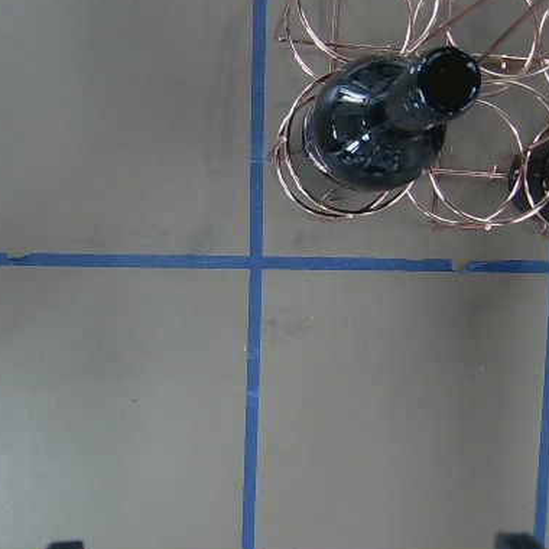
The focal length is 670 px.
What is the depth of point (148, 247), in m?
0.514
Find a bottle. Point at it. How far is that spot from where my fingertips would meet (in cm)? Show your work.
Where the fingertips would meet: at (284, 546), depth ≈ 16.0 cm
Bottle: at (374, 123), depth ≈ 32.9 cm
Forward = object depth - fingertip depth = 32.9 - 16.0 = 16.9 cm
Right of the fingertips ≈ 5.6 cm
Down from the fingertips ≈ -14.6 cm
Total distance = √(forward² + right² + down²) = √(16.9² + 5.6² + (-14.6)²) = 23.0 cm
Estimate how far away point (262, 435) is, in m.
0.532
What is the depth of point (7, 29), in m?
0.495
